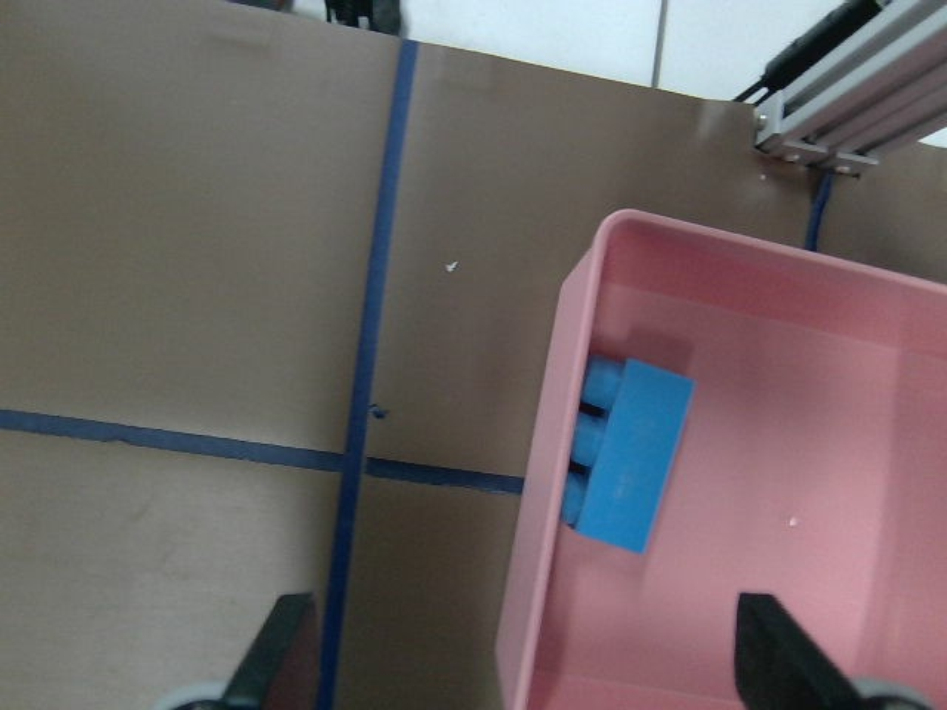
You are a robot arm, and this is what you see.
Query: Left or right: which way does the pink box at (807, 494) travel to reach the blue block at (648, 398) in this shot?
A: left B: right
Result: A: left
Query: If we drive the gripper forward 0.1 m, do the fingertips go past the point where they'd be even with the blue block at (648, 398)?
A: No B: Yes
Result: A: No
